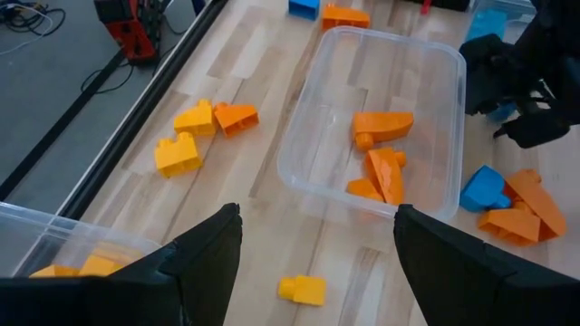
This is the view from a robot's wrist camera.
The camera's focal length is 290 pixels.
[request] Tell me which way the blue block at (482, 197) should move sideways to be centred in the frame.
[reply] left
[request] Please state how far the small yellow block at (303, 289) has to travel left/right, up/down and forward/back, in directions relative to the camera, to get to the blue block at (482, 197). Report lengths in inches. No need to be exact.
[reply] 10 in right, then 4 in up, then 2 in forward
